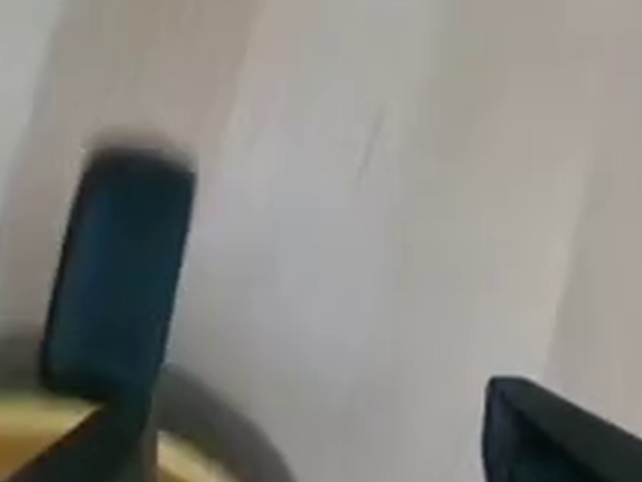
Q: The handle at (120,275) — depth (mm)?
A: 219
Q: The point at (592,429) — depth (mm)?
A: 95
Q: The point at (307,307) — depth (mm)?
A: 237
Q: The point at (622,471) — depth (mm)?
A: 86
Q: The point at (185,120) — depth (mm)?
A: 235
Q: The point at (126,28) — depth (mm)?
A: 233
